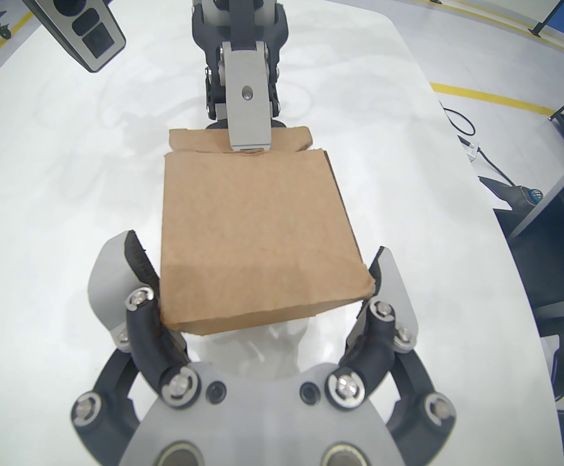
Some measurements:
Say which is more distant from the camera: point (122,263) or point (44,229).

point (44,229)

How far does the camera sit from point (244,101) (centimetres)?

10.7 centimetres

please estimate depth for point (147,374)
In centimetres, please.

5.8 centimetres

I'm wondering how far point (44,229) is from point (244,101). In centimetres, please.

18.5 centimetres

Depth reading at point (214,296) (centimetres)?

7.6 centimetres

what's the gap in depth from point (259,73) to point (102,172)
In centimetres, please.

7.5 centimetres

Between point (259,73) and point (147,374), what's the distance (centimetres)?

13.1 centimetres

